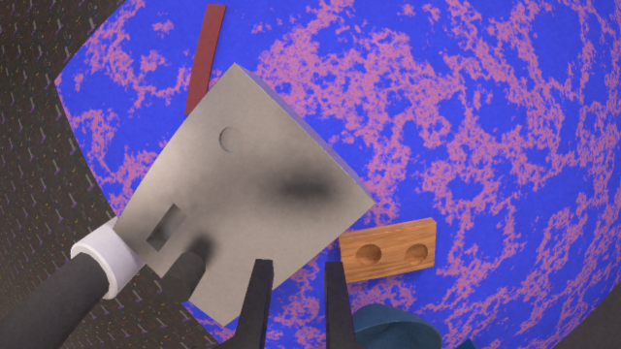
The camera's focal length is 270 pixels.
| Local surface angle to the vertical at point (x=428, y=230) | 89 degrees |
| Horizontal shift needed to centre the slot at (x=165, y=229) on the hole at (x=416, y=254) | 8.7 inches |
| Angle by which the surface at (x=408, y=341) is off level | 59 degrees |
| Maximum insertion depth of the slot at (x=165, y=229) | 0.7 inches |
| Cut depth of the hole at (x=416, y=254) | 0.4 inches |
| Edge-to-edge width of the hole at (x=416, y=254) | 1.0 inches |
